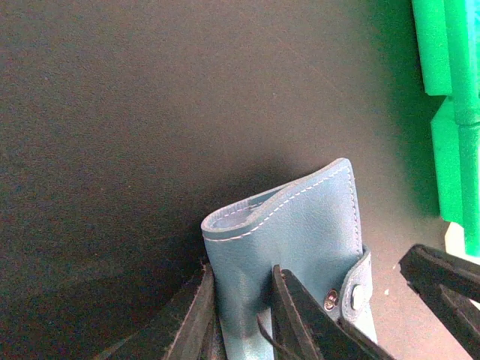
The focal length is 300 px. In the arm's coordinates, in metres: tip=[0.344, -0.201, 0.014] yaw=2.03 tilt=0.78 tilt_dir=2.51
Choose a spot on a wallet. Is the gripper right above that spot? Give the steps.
Wallet: at (300, 225)
Going straight down, the gripper lands at: (242, 284)
Offset right in the image ≈ 0.016 m
Offset up in the image ≈ 0.019 m
Image right, in the arm's axes = (cos(yaw), sin(yaw)) = (cos(2.03), sin(2.03)) = (-0.443, 0.896)
Image up, in the arm's axes = (-sin(yaw), cos(yaw)) = (-0.896, -0.443)
Move = offset right * image right + offset up * image up = 0.016 * (-0.443, 0.896) + 0.019 * (-0.896, -0.443) = (-0.024, 0.006) m
Goal = tip + move = (0.344, -0.201) + (-0.024, 0.006) = (0.320, -0.195) m
Length of the move = sqrt((-0.024)^2 + 0.006^2) = 0.025 m
Lined up (within 0.02 m)? 0.025 >= 0.02, so no
